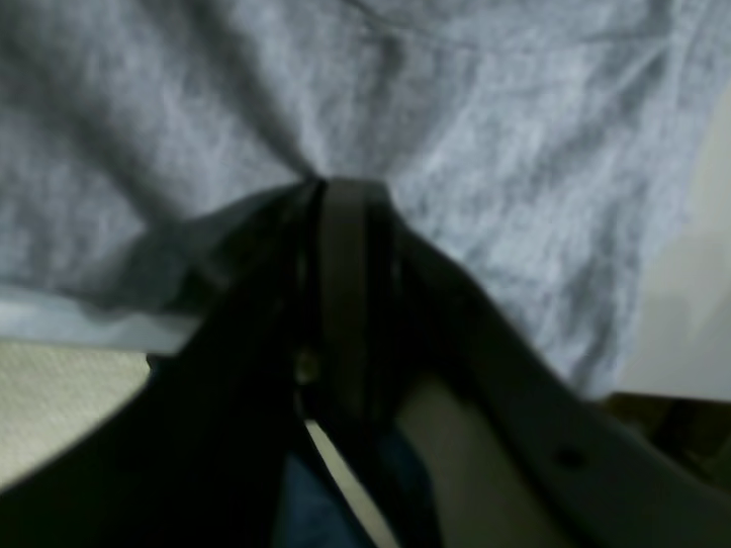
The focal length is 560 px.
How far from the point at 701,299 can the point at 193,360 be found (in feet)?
0.70

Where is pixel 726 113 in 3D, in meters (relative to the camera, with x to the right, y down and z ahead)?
(0.109, -0.048, 0.167)

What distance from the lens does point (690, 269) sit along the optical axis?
203 millimetres

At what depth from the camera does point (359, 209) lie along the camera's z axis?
9.8 centimetres

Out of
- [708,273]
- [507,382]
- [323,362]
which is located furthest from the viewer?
[708,273]

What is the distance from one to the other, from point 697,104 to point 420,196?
0.10 m

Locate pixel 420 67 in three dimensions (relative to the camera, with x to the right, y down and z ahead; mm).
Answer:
(11, -42, 112)

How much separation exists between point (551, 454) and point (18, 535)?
5.1cm

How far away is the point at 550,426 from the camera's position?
6.2cm

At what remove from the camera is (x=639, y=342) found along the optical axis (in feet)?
0.68

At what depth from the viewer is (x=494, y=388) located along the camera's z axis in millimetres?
67

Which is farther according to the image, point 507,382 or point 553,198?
point 553,198

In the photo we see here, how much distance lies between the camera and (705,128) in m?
0.17

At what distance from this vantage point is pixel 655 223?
168 mm

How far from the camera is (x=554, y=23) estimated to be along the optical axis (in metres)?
0.12

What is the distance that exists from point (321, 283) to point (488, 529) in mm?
45

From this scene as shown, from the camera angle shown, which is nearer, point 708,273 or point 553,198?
point 553,198

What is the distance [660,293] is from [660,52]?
0.09 meters

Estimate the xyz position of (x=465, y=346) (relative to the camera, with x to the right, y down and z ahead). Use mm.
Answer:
(13, 10, 74)

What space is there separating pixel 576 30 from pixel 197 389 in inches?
4.53

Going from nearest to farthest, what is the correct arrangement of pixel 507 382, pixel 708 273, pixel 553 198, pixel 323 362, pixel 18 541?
pixel 18 541
pixel 507 382
pixel 323 362
pixel 553 198
pixel 708 273

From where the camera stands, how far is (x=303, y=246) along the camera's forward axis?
9.7 centimetres
